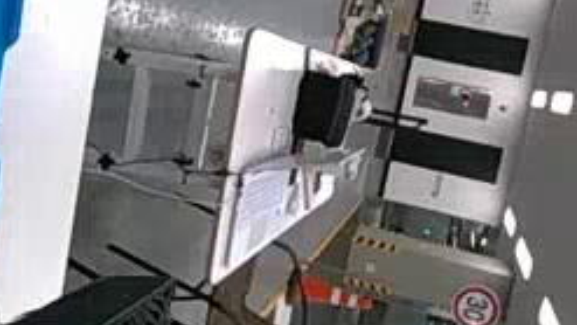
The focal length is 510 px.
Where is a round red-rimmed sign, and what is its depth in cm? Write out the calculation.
Location: (475, 300)
Edge pixels: (454, 308), (501, 308)
Size in pixels = 501 - 454 = 47 px
Physical size: about 44.0 cm
Depth = focal length * physical size / size in pixels = 510 * 44.0 / 47 = 477.4 cm
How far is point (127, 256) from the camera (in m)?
1.911
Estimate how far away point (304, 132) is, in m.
1.506
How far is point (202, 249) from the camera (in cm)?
272.7
